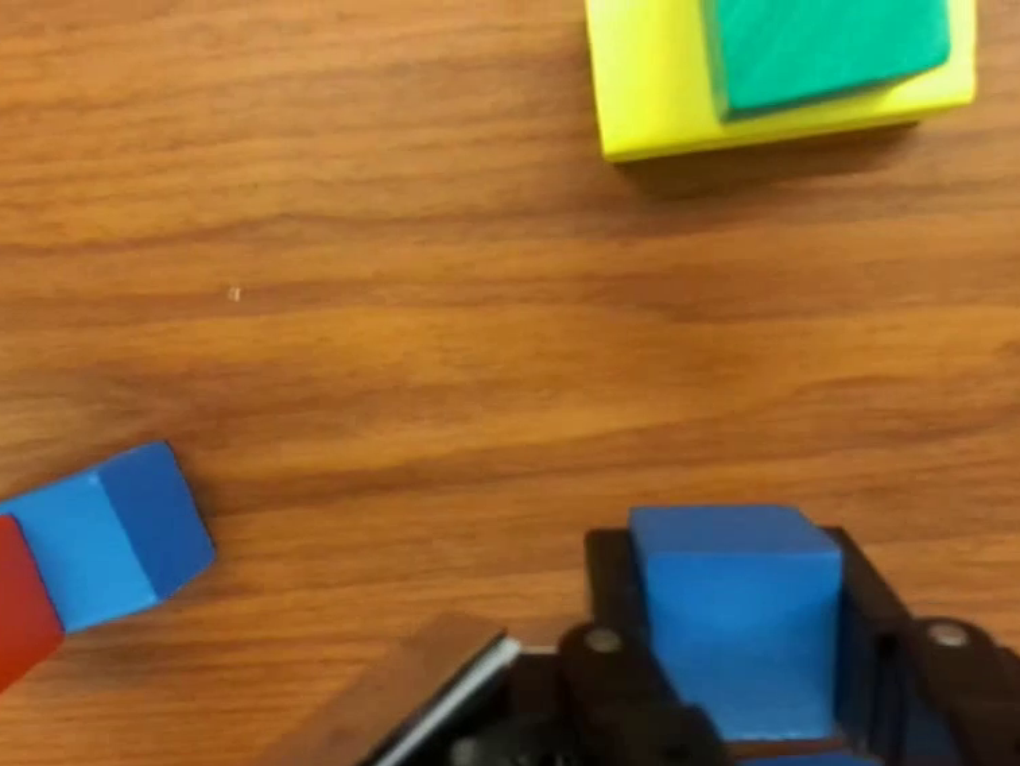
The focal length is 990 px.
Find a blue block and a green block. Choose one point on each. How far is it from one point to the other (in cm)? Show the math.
Blue block: pixel (739, 561), depth ≈ 14.9 cm
Green block: pixel (798, 51), depth ≈ 13.5 cm
Gap across the image ≈ 7.1 cm
Depth gap = 14.9 − 13.5 = 1.4 cm
Total distance = √(gap across the image² + depth gap²) = √(7.1² + 1.4²) = 7.2 cm
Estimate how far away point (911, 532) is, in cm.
20.9
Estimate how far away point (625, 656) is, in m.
0.12
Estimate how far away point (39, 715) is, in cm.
24.3
